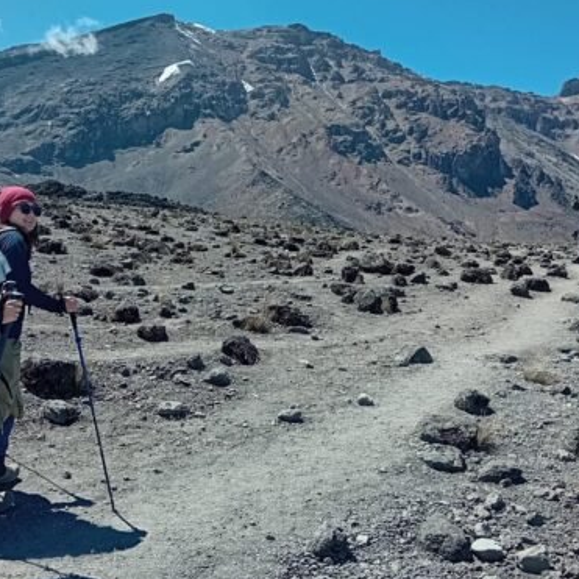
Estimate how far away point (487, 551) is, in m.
6.844
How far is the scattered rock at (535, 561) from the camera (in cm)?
675.6
